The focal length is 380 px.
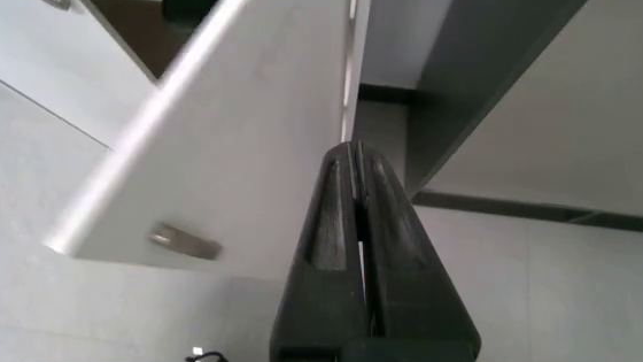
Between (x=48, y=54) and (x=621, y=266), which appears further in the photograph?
(x=621, y=266)

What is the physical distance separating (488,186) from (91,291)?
1.070m

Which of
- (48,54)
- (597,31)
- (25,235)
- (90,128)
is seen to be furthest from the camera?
(25,235)

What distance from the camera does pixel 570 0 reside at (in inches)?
12.27

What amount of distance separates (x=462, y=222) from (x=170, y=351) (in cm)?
86.2

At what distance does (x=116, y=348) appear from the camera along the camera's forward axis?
3.360ft

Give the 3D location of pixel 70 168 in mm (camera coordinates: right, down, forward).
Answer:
(-745, -38, 1129)

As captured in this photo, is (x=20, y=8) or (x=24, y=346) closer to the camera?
(x=20, y=8)

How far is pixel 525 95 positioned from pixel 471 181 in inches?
13.88

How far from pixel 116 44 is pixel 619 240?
124.0 cm

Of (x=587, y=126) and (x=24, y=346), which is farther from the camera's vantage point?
(x=24, y=346)

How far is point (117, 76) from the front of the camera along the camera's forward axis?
0.547 m

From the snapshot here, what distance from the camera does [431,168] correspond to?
746mm

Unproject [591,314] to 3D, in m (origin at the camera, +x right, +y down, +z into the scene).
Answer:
(0.705, 0.347, 0.970)

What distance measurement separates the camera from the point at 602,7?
0.312m

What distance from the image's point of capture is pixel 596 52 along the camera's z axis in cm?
36.6

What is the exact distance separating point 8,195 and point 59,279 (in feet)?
0.992

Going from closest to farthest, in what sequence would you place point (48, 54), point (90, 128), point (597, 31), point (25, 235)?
point (597, 31) → point (48, 54) → point (90, 128) → point (25, 235)

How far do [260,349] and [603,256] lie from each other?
954mm

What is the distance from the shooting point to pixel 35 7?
0.412 m

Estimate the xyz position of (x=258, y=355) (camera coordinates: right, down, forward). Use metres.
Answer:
(-0.164, 0.459, 1.000)

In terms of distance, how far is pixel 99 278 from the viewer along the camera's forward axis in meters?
1.064

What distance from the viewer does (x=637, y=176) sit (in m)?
0.650
